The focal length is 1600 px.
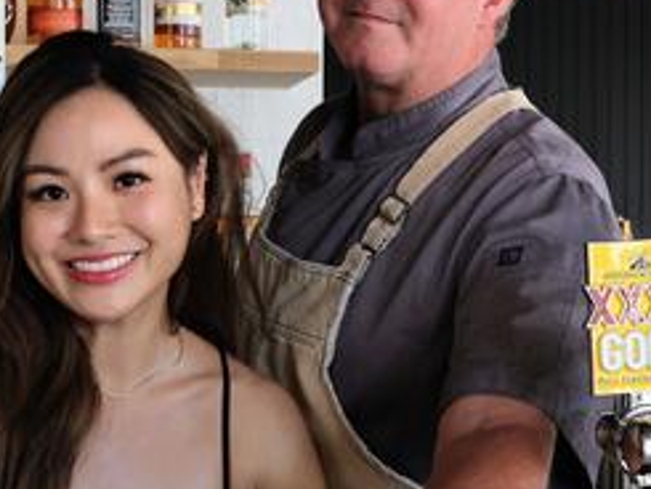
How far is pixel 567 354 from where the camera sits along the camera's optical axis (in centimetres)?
151

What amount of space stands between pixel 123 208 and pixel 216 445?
10.7 inches

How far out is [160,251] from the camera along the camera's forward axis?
58.7 inches

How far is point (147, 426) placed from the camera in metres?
1.59

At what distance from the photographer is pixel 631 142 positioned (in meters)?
8.95

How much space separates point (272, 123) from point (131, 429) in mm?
1551

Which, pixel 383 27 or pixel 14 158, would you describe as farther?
pixel 383 27

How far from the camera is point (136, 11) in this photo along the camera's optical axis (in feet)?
9.32

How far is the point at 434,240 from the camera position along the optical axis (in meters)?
1.66

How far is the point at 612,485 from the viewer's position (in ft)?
8.20

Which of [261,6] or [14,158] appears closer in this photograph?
[14,158]

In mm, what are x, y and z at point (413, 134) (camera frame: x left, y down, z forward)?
(-98, -123, 1795)

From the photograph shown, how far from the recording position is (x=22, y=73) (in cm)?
153

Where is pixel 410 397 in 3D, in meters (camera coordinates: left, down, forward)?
(-0.09, 0.16, 1.69)

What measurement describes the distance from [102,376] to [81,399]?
0.06 m

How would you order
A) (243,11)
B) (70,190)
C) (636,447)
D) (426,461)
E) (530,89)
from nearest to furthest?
(636,447) < (70,190) < (426,461) < (243,11) < (530,89)

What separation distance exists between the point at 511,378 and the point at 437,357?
0.65ft

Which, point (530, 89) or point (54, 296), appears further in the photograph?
point (530, 89)

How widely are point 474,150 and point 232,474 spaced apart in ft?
1.44

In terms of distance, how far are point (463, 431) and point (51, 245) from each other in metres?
0.42

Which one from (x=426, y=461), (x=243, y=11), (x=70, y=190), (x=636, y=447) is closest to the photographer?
(x=636, y=447)

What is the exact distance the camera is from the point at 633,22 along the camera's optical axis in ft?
29.1

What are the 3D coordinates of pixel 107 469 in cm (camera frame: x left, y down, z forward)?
(22, 22, 157)
